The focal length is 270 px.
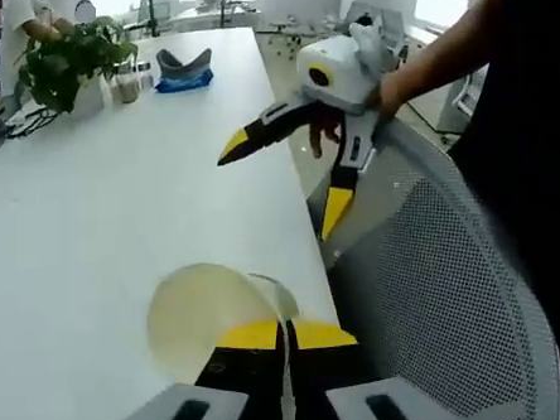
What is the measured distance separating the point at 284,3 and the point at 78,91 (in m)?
4.99

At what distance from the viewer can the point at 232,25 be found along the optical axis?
2.74 metres

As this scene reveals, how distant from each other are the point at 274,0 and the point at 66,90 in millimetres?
5002

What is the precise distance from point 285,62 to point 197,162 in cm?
361.8

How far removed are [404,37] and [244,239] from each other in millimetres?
3036

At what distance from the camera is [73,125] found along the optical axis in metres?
0.58

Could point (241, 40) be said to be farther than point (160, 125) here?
Yes

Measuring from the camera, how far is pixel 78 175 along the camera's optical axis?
0.43 m

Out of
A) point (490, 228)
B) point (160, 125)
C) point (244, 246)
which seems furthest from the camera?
point (160, 125)

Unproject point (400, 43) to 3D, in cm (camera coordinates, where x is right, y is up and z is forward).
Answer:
(133.8, 181.6, 230.9)

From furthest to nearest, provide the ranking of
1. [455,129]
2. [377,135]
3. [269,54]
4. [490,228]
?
[269,54] → [455,129] → [377,135] → [490,228]

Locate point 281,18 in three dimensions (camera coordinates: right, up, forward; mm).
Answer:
(31, 3668, 4177)

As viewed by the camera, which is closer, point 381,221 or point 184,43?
point 381,221

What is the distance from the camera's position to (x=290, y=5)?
4.00 m

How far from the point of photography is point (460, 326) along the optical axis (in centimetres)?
19.2

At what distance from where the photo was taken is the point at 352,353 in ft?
0.24

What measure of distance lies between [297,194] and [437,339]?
0.952 ft

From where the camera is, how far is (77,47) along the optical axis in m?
0.44

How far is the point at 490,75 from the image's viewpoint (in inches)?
7.38

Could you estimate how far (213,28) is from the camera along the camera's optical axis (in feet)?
8.98

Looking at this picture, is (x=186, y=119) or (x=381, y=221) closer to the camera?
(x=381, y=221)

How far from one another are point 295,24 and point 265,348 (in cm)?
501.7

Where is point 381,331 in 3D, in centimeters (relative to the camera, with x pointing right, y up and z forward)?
(11.8, -14.3, 27.5)
